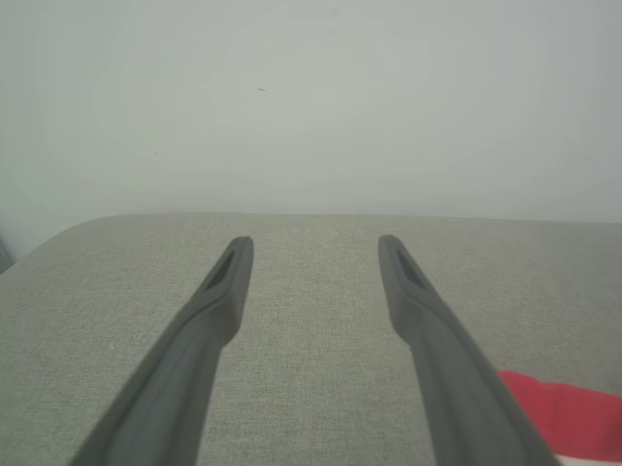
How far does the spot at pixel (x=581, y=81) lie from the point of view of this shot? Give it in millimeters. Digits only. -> 534
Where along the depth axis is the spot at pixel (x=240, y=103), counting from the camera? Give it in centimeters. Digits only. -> 56.8
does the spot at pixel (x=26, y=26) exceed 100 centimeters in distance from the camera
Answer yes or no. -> no
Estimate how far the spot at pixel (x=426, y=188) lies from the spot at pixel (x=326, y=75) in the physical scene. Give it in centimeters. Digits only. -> 29.7
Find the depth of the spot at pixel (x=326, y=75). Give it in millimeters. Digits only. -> 541
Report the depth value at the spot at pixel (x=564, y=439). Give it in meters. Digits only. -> 0.195
